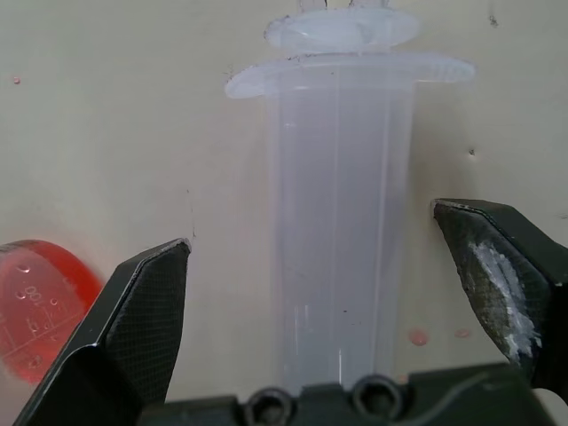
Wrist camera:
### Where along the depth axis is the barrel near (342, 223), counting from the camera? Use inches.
3.4

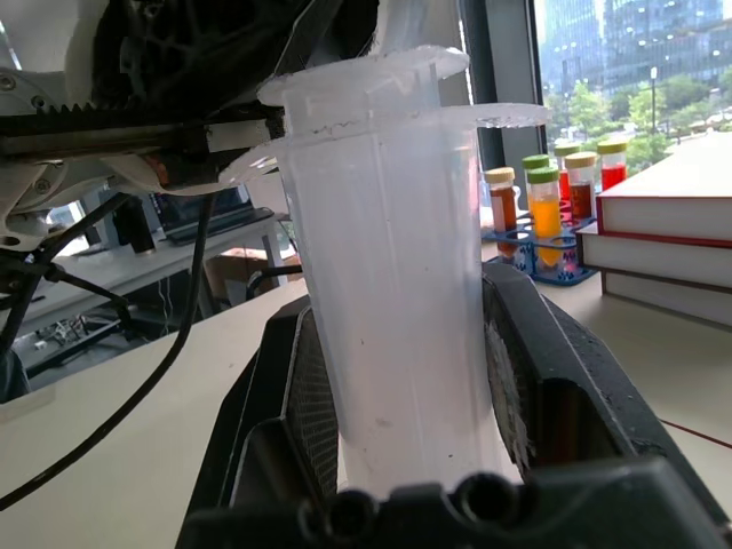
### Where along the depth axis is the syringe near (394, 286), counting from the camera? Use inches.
3.0

